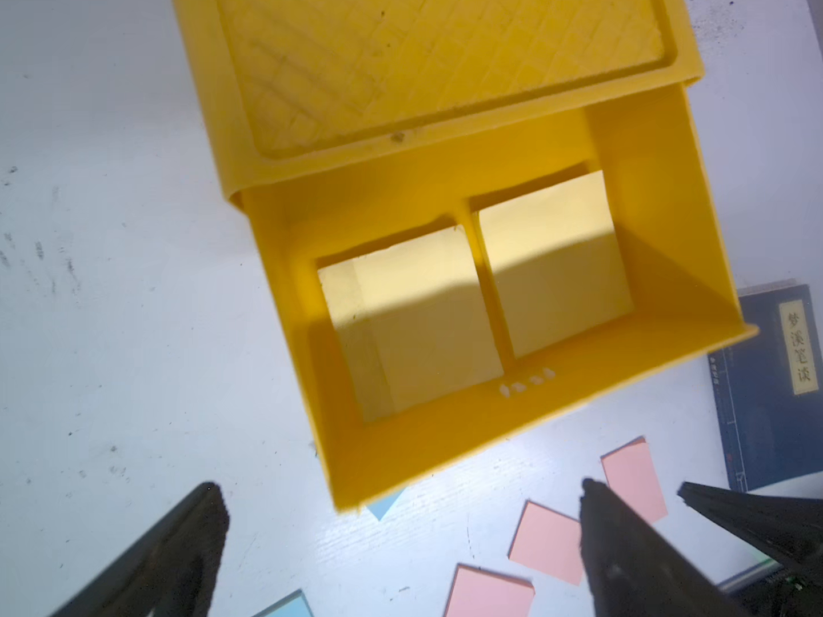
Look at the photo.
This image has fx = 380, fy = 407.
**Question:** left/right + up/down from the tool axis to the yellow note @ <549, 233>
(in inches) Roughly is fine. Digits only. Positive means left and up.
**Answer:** (-3, +1)

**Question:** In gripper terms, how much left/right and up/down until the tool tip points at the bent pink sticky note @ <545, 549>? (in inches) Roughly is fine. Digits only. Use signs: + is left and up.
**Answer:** (-5, -11)

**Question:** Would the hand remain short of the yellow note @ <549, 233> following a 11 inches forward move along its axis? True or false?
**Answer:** false

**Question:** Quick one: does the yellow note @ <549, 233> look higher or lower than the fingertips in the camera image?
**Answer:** higher

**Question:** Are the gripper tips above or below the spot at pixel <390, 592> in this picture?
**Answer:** above

